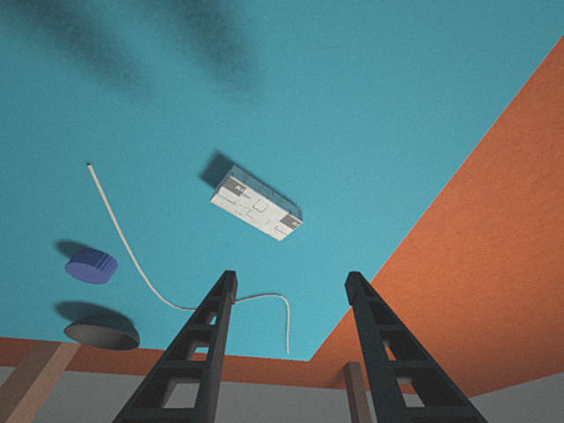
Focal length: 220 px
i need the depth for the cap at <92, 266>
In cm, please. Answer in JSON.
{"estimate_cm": 29.2}
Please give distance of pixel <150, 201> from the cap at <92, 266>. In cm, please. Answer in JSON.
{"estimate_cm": 14.0}
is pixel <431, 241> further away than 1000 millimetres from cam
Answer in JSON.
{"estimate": true}
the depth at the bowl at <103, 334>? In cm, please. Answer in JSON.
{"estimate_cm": 47.9}
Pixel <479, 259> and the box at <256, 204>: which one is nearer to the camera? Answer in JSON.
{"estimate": "box at <256, 204>"}
